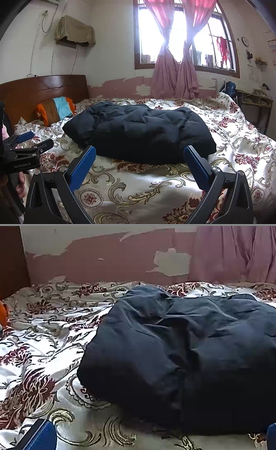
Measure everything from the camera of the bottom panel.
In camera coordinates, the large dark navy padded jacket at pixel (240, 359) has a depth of 283 mm.
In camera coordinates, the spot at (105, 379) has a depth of 273 mm.
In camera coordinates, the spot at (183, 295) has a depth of 1169 mm.
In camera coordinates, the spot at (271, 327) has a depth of 322 mm.
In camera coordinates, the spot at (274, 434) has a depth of 95 mm.
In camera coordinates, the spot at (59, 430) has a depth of 298 mm.
